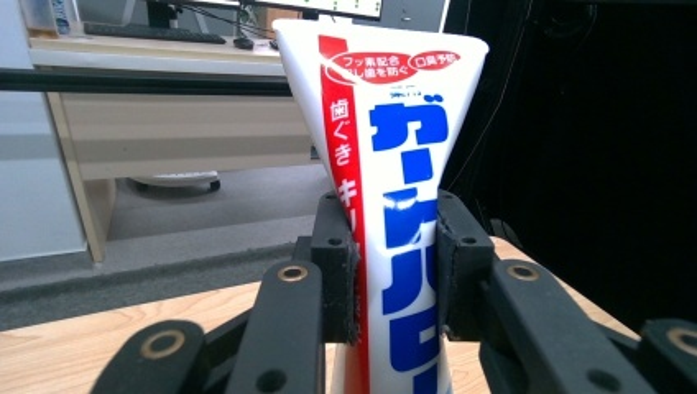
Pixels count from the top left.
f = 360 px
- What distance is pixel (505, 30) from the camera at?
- That's 1.228 meters.
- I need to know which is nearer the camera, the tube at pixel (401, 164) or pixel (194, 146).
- The tube at pixel (401, 164) is closer.
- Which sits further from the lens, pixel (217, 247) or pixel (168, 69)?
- I think pixel (217, 247).
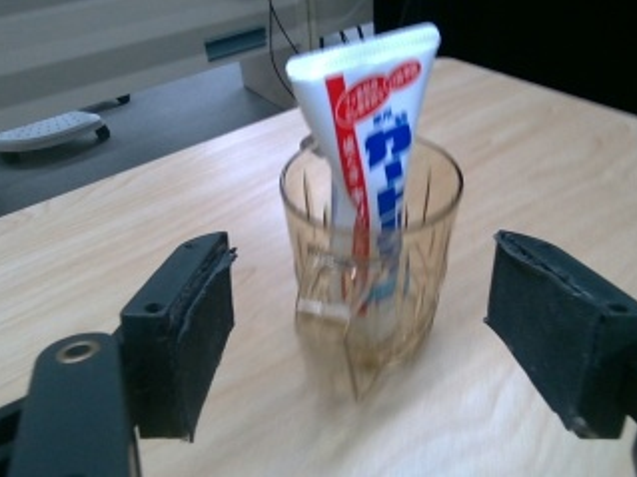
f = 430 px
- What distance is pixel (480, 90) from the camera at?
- That's 0.473 meters.
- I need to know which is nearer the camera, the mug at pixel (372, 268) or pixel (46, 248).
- The mug at pixel (372, 268) is closer.
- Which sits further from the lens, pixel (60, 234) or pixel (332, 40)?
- I think pixel (332, 40).
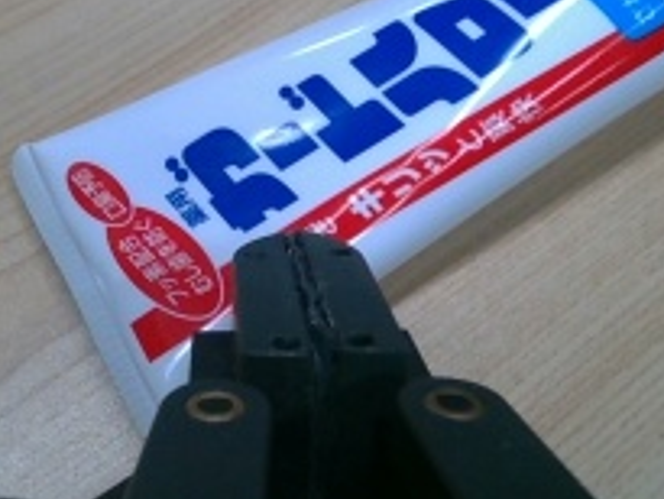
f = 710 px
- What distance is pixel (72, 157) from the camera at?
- That's 0.119 meters.
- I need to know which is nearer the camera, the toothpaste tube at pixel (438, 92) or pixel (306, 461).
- Pixel (306, 461) is closer.
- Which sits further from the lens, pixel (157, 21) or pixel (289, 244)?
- I think pixel (157, 21).
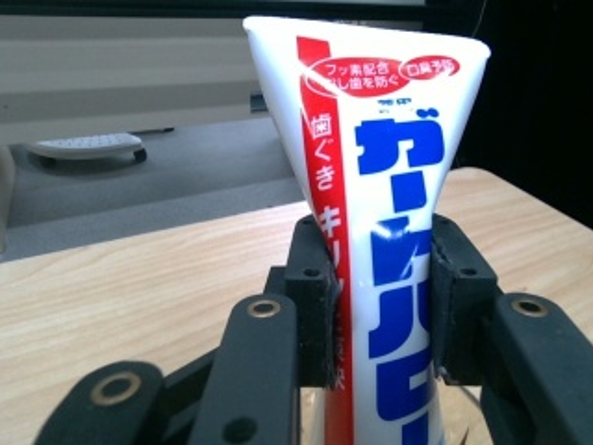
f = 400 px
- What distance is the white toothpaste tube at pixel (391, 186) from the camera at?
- That's 0.084 meters.
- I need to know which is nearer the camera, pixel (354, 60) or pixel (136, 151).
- Pixel (354, 60) is closer.
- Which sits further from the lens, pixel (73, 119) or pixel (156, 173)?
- I think pixel (156, 173).
